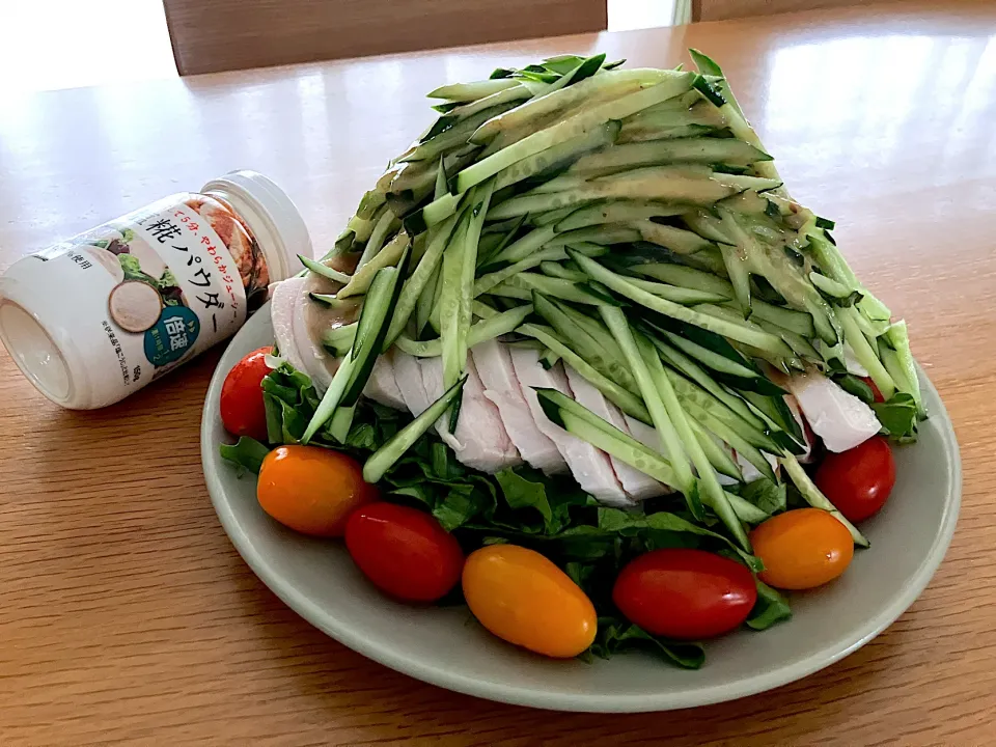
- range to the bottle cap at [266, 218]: 0.52 metres
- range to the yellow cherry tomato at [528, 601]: 0.37 metres
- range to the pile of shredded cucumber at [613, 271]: 0.43 metres
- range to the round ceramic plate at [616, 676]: 0.37 metres
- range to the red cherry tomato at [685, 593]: 0.38 metres
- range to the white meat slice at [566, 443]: 0.40 metres
